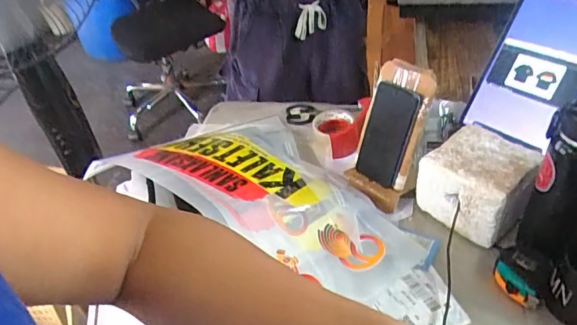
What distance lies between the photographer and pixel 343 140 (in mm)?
933

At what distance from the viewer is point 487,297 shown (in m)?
0.665

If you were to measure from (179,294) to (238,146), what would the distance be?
50.8 cm

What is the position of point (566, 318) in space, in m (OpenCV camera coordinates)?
(0.381, 0.214, 0.625)

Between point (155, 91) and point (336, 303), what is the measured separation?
2639 mm

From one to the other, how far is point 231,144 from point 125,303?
0.494 m

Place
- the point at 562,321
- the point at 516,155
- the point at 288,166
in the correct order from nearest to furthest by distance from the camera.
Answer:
the point at 562,321 → the point at 516,155 → the point at 288,166

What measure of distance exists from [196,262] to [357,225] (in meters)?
0.458

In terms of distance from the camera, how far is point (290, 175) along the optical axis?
0.793m

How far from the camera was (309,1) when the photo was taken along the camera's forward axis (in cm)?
114.1

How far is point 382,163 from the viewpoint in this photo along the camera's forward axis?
807 millimetres

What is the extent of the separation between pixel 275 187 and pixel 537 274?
403mm

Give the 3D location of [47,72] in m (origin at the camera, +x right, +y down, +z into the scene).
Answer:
(-0.466, -0.173, 0.882)

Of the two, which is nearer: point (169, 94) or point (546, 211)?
point (546, 211)

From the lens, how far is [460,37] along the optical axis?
1276mm

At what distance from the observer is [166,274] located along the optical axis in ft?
1.071

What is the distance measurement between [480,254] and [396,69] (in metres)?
0.330

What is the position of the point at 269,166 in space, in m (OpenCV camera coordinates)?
(-0.033, 0.008, 0.797)

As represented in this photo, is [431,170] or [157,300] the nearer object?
[157,300]

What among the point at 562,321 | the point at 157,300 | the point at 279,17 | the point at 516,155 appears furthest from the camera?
the point at 279,17

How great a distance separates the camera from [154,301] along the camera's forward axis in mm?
333

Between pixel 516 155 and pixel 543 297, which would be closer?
pixel 543 297

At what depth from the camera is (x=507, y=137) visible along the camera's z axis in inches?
30.37
